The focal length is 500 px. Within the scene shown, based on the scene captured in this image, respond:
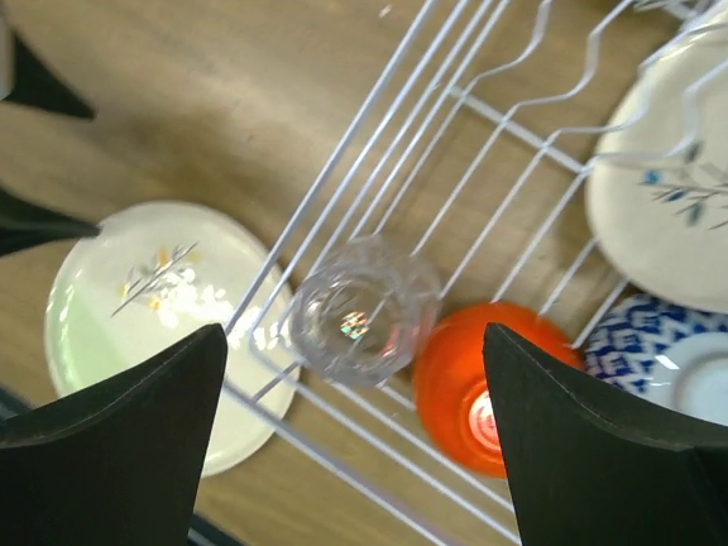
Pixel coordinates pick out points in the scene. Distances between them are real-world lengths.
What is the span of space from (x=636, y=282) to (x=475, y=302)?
10.6 centimetres

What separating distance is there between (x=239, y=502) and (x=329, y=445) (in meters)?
0.090

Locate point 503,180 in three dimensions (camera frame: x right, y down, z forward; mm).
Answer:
(97, -64, 340)

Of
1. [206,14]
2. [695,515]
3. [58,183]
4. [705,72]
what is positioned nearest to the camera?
[695,515]

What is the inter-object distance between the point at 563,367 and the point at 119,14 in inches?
16.74

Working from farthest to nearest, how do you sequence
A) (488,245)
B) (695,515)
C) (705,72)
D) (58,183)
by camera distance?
(58,183)
(488,245)
(705,72)
(695,515)

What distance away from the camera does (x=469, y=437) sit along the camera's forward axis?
0.910 ft

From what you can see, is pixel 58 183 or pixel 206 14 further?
pixel 58 183

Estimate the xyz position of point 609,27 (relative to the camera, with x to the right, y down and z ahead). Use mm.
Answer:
(163, -163, 322)

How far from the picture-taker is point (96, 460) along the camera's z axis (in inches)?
3.17

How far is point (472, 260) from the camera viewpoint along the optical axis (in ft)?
1.140

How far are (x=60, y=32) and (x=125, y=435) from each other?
0.425 m

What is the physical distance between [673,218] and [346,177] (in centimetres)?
20.4

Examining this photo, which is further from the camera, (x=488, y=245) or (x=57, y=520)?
(x=488, y=245)

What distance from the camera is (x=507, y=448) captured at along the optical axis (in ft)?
0.402

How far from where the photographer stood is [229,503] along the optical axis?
394mm

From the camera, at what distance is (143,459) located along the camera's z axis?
0.317 ft

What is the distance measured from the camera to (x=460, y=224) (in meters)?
0.347

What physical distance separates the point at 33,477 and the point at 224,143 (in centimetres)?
33.9

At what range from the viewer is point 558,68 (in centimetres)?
32.9

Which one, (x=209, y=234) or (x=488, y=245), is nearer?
(x=488, y=245)

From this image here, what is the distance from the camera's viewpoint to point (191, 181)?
382 millimetres

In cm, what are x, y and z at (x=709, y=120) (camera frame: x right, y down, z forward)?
(19.4, -8.5, 27.0)
